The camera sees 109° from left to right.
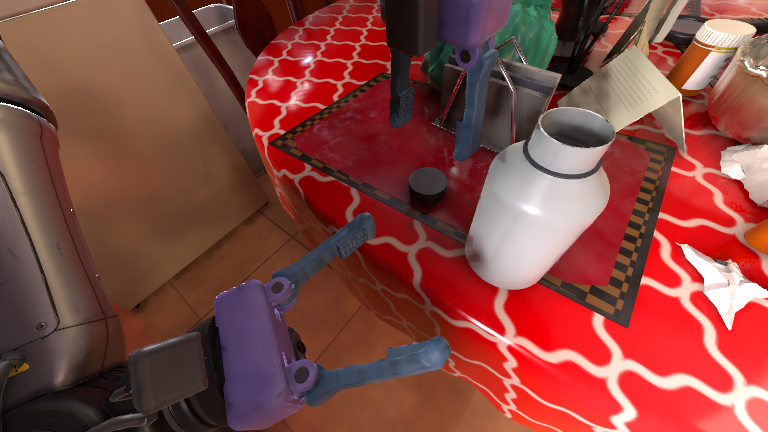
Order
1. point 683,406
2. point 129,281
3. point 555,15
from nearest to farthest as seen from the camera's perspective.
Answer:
point 683,406, point 555,15, point 129,281

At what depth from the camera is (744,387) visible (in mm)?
220

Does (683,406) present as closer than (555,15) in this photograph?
Yes

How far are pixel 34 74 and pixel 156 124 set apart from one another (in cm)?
24.8

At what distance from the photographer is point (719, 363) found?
0.758 feet

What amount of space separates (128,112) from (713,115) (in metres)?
1.273

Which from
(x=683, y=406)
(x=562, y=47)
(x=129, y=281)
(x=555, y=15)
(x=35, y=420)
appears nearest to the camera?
(x=35, y=420)

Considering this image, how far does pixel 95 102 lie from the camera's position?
2.409 feet

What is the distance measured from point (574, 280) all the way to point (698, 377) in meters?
0.107

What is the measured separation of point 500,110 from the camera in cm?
36.1

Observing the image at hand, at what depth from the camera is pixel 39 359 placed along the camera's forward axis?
6.03 inches

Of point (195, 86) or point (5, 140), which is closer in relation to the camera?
point (5, 140)

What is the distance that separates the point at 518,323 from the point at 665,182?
0.279 metres

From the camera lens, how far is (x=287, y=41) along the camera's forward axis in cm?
69.0

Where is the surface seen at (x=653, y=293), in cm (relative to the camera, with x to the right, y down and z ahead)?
(26.1, 7.5, 26.8)

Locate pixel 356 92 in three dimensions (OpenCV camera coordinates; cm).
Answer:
(-5.2, -23.2, 52.1)

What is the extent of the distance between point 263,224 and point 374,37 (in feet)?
3.172

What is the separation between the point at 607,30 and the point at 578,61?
0.811 ft

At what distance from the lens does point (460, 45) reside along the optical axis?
0.187m

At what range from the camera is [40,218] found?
0.173m

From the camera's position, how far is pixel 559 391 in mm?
247

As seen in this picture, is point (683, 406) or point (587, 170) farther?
point (683, 406)

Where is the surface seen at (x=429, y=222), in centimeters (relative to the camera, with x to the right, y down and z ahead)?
(5.5, 0.8, 33.4)
